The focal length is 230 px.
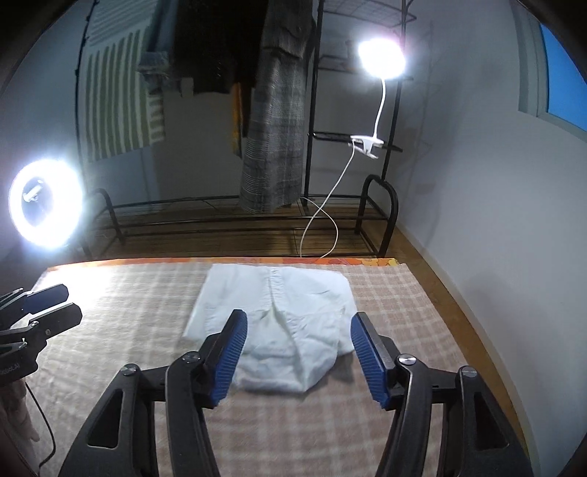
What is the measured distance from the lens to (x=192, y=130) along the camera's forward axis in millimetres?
1125

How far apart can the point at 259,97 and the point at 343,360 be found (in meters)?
0.638

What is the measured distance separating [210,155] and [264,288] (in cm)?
118.1

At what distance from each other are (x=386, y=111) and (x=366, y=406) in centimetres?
153.7

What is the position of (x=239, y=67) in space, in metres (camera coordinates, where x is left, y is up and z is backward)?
(0.149, 0.497, -0.433)

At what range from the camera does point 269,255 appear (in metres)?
1.036

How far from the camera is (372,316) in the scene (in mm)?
402

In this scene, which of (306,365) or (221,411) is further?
(306,365)

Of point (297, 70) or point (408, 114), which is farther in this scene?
point (408, 114)

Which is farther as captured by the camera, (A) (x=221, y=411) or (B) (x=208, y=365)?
(A) (x=221, y=411)

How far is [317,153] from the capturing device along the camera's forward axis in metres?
1.330

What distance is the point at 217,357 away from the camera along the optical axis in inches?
2.92

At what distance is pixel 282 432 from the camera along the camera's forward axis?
236 mm

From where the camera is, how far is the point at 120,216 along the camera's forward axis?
1001 mm

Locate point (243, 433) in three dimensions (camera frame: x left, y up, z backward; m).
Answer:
(0.070, -0.240, -0.229)

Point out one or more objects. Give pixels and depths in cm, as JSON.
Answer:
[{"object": "bed", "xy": [110, 294], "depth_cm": 38.1}, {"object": "clothes rack", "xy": [309, 147], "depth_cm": 81.2}, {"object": "white shirt", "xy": [279, 312], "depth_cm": 37.7}]

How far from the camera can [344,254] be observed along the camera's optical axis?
1.075 m

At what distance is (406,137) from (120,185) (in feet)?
6.469
